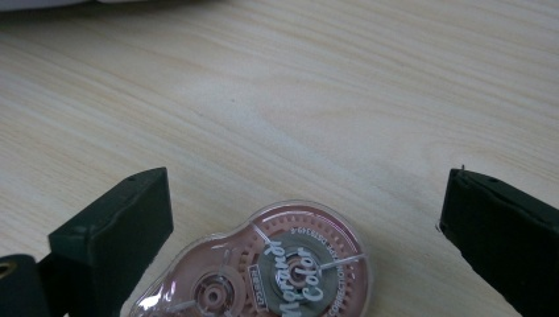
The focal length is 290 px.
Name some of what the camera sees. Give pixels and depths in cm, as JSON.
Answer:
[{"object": "pink correction tape dispenser", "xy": [277, 271], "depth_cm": 9.5}]

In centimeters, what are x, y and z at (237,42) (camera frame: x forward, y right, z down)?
(15.3, -2.2, -6.2)

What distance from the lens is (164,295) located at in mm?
98

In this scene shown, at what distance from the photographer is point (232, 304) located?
0.093 m

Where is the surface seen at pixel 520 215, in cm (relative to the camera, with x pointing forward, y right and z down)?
(6.2, 5.3, 1.3)

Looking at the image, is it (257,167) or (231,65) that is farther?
(231,65)

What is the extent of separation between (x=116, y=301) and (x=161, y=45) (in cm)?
13.1

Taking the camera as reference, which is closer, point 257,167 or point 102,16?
point 257,167

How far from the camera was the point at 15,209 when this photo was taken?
11.8cm

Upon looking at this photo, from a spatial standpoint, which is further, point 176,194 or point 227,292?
point 176,194

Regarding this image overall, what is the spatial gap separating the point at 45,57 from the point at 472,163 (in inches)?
8.55

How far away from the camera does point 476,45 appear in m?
0.155

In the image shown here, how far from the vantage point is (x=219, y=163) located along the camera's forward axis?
0.127m

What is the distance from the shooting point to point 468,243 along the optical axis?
7.7 cm

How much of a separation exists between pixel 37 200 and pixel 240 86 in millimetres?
101

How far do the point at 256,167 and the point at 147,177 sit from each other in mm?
56

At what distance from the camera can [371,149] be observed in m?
0.130

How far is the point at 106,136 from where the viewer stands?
131 mm
